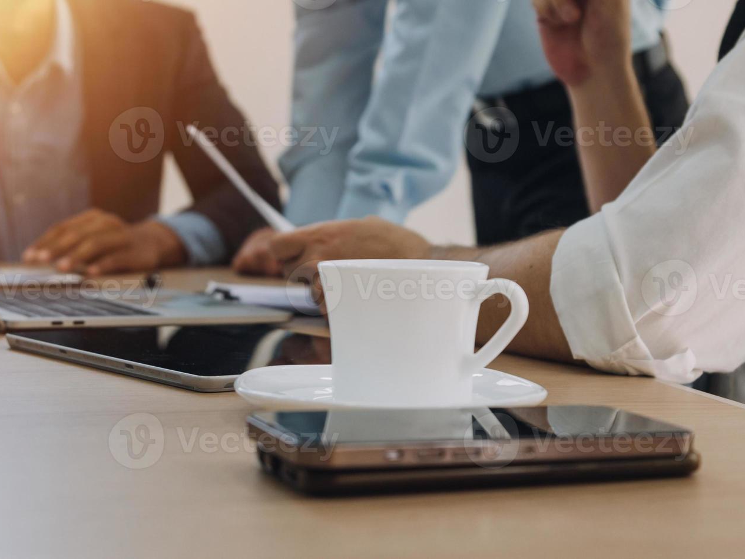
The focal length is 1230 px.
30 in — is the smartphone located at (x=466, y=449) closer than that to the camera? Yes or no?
Yes.

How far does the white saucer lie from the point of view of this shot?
21.9 in.

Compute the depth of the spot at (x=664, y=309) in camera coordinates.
25.9 in.

